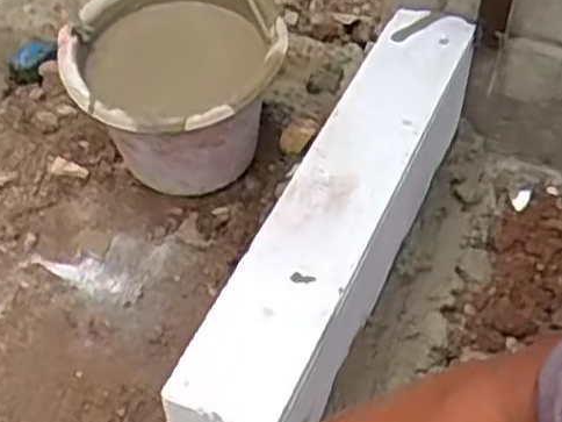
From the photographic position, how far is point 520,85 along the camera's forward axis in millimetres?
1116

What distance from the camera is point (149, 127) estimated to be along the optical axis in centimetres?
101.3

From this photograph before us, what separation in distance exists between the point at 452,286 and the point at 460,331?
60 mm

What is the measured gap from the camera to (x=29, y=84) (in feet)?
4.623

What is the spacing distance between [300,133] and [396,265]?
0.333 metres

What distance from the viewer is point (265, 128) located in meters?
1.284

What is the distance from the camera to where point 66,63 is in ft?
3.571

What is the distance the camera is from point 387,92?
0.960 m

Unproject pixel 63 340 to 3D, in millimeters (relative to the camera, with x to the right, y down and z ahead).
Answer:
(-257, 152, 991)

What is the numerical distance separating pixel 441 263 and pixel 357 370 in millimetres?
211

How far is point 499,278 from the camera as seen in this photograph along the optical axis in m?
1.078

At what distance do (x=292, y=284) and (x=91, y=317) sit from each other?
0.343 meters

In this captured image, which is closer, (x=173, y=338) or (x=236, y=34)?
(x=173, y=338)

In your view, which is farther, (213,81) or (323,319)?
(213,81)

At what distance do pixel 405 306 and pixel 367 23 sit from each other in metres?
0.668

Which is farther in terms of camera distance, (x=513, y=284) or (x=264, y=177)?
(x=264, y=177)

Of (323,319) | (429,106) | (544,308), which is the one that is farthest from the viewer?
(544,308)

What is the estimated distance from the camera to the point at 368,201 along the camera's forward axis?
862mm

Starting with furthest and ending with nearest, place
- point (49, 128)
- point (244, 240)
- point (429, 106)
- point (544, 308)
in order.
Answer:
point (49, 128)
point (244, 240)
point (544, 308)
point (429, 106)

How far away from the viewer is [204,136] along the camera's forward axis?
108.5 centimetres

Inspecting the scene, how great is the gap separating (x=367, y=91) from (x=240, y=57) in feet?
0.936

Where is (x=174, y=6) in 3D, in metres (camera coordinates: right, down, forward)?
(-0.148, -0.283, 1.185)

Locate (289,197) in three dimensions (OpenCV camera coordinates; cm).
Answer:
(0.9, -1.4, 86.4)
